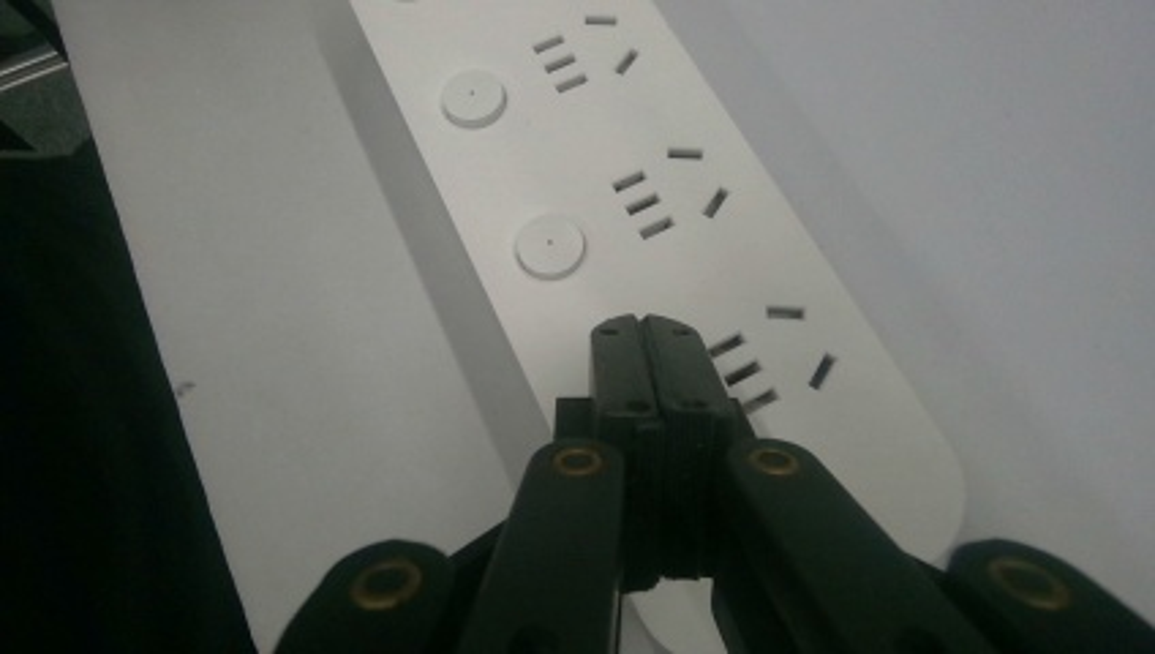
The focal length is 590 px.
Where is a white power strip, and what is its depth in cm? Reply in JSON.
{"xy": [622, 213], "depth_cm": 12.8}
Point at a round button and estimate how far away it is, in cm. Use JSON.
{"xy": [469, 96], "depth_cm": 13.7}
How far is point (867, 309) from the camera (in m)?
0.15
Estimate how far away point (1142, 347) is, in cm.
14.9
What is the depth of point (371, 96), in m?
0.18
